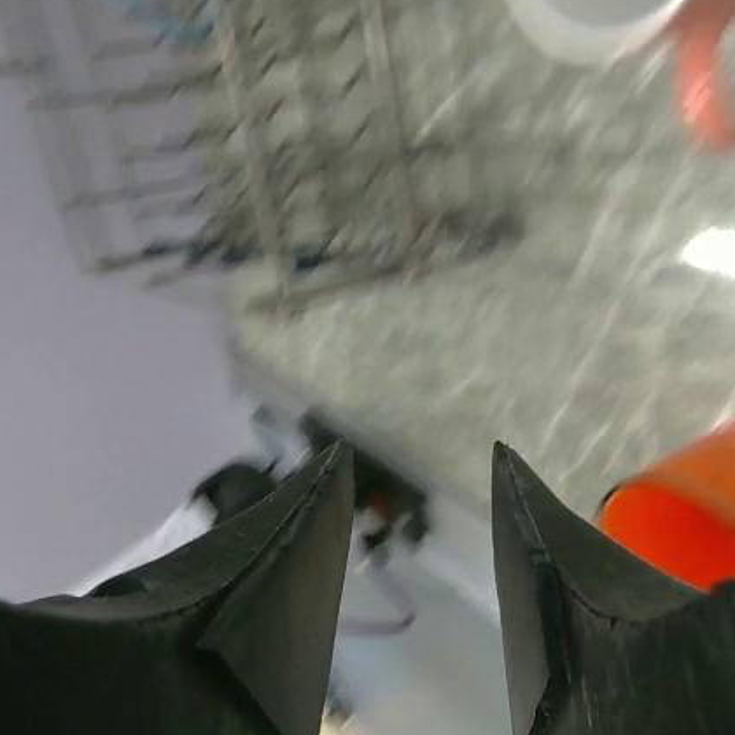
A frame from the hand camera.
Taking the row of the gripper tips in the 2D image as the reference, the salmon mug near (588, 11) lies above it.
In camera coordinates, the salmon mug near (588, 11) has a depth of 21 centimetres.
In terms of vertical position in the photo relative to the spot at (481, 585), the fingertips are further up.
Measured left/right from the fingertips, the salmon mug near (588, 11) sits 5 centimetres right.
